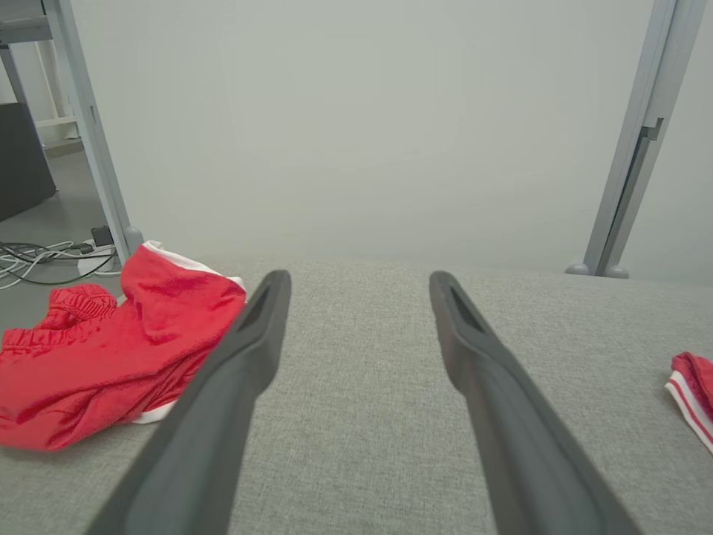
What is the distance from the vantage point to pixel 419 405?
23.4 cm

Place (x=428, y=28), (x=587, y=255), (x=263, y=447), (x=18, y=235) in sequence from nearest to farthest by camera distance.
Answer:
(x=263, y=447) < (x=428, y=28) < (x=587, y=255) < (x=18, y=235)

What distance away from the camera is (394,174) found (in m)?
0.663

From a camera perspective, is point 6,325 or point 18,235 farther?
point 18,235

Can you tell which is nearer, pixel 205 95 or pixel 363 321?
pixel 363 321

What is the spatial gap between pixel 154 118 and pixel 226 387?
2.667 ft

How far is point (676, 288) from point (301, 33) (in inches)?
24.97

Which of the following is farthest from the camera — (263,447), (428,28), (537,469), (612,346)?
(428,28)

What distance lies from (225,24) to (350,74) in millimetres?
233

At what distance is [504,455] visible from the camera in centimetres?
5.8

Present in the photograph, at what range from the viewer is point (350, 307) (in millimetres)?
340

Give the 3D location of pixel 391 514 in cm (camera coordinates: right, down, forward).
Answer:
(1.7, 12.2, 18.0)

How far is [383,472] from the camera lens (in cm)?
19.8

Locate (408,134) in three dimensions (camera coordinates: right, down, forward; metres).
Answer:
(0.092, -0.234, 0.624)

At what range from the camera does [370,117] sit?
62.3 cm

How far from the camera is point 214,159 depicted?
0.735m

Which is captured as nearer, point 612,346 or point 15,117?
point 612,346

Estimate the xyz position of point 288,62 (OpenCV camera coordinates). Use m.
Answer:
(-0.116, -0.353, 0.612)

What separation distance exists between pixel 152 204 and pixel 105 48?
1.028ft

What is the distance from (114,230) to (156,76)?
0.412 metres

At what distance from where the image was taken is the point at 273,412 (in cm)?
23.6

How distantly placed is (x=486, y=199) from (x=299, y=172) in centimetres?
35.6

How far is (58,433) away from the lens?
8.12 inches
